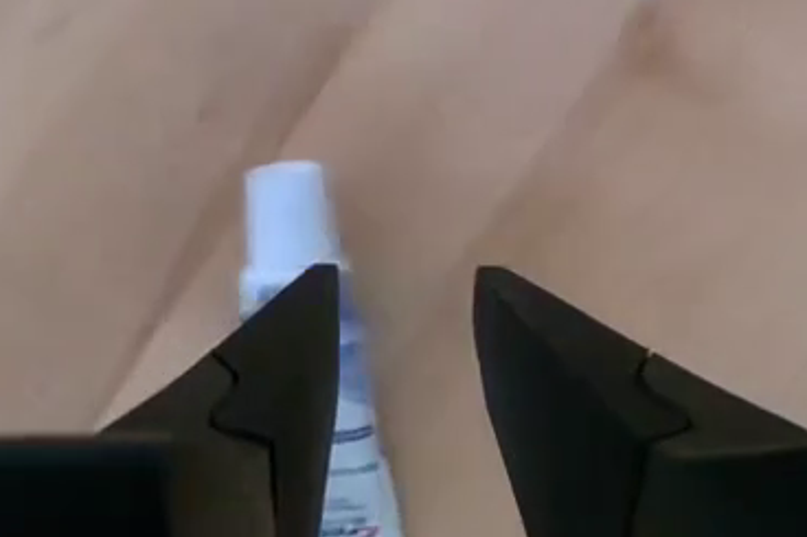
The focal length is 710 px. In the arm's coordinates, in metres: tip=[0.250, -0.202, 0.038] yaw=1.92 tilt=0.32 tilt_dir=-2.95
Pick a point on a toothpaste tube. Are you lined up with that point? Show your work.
Toothpaste tube: pixel (292, 242)
Where the gripper would land: (381, 259)
Gap right in the image ≈ -0.019 m
Gap up in the image ≈ 0.005 m
Image right, in the arm's axes = (cos(yaw), sin(yaw)) = (cos(1.92), sin(1.92)) = (-0.342, 0.940)
Image up, in the arm's axes = (-sin(yaw), cos(yaw)) = (-0.940, -0.342)
Move = gap right × image right + gap up × image up = -0.019 × (-0.342, 0.940) + 0.005 × (-0.940, -0.342) = (0.002, -0.020) m
New position = tip + move = (0.250, -0.202) + (0.002, -0.020) = (0.252, -0.222) m
Distance to move = √(0.002² + (-0.020)²) = 0.02010 m
Lined up (within 0.02 m)? 0.02010 ≥ 0.02, so no
